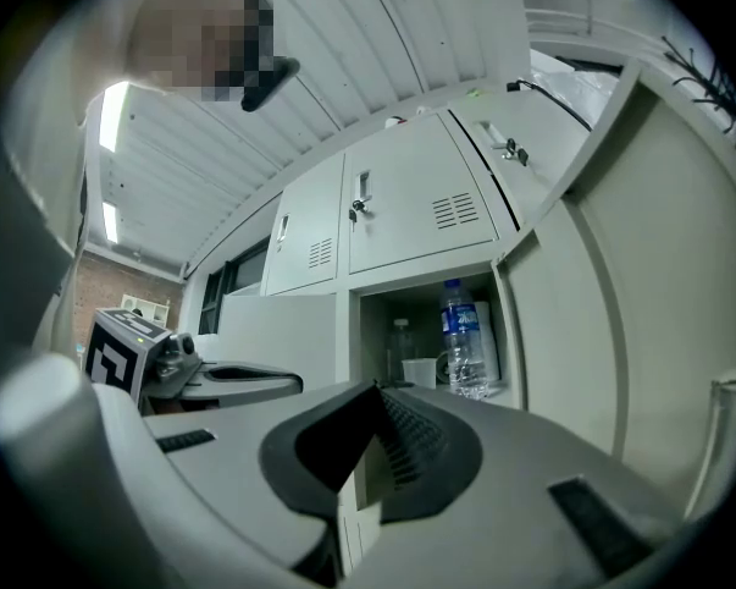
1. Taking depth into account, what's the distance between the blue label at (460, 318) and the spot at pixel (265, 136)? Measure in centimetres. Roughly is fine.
Approximately 198 cm.
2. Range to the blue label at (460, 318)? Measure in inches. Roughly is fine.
Depth: 12 in.
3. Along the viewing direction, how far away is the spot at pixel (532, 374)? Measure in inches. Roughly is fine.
Looks like 6 in.
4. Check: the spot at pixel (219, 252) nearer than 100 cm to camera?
no
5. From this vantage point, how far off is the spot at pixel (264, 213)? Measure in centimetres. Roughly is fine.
The camera is 179 cm from the spot at pixel (264, 213).
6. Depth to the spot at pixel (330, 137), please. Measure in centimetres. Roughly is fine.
The depth is 130 cm.
